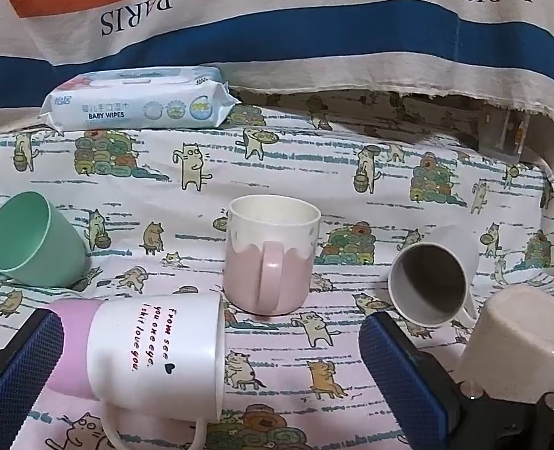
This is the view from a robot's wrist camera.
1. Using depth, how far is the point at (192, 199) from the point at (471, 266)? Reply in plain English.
Measured in 3D, the distance from the point at (192, 199) to the point at (471, 266) is 302 mm.
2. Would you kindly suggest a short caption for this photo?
Assorted mugs on cat-print fabric
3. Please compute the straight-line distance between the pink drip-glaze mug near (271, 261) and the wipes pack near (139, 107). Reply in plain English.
Measured in 3D, the distance from the pink drip-glaze mug near (271, 261) to the wipes pack near (139, 107) is 207 mm.
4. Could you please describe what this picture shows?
Several mugs and cups, some lying on their sides, rest on a cloth printed with cartoon cats, with a pack of baby wipes behind them and dark gripper fingers in the foreground.
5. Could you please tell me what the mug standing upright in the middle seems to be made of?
Glazed ceramic
